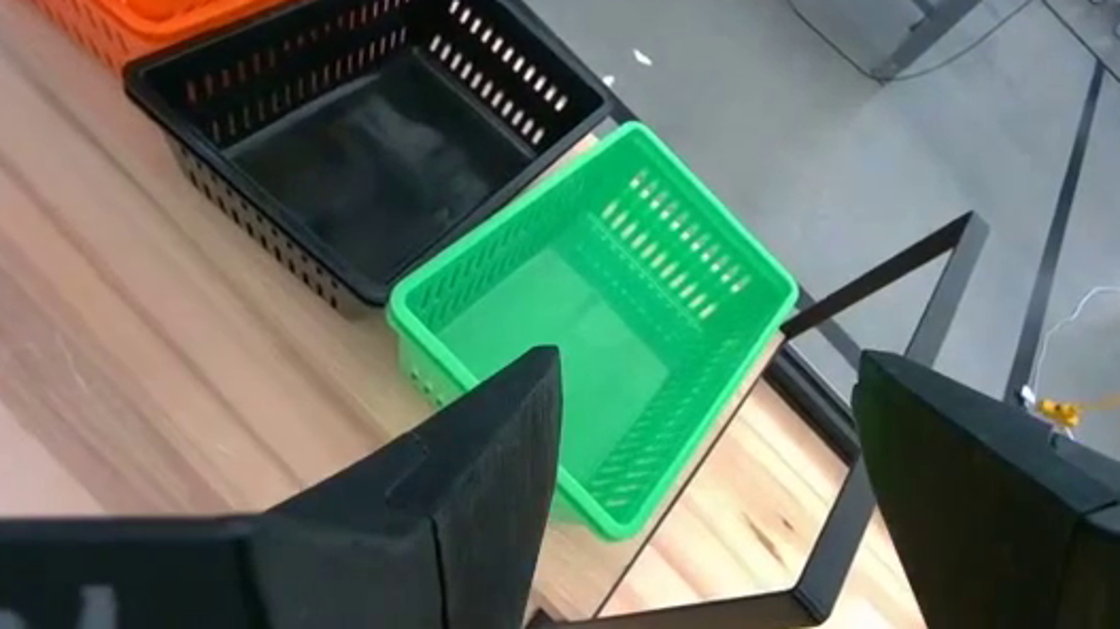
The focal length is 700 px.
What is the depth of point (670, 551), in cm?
35.2
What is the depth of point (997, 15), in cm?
350.7
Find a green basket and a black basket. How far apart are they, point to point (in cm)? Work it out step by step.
Green basket: pixel (617, 270), depth ≈ 35.6 cm
Black basket: pixel (370, 111), depth ≈ 32.9 cm
Gap across the image ≈ 13.9 cm
Depth gap = 35.6 − 32.9 = 2.7 cm
Total distance = √(gap across the image² + depth gap²) = √(13.9² + 2.7²) = 14.2 cm
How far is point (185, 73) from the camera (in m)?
0.242
